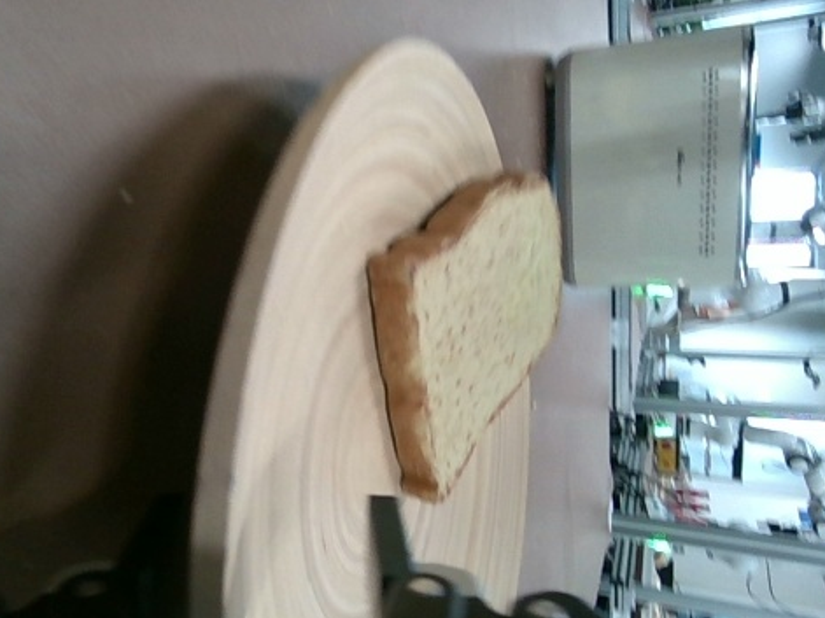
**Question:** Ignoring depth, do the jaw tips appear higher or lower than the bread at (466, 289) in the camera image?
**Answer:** Lower.

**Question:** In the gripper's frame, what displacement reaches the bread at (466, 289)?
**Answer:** Right: 7.3 cm, up: 5.6 cm, forward: 13.0 cm.

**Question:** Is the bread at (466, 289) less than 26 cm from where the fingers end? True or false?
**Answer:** True.

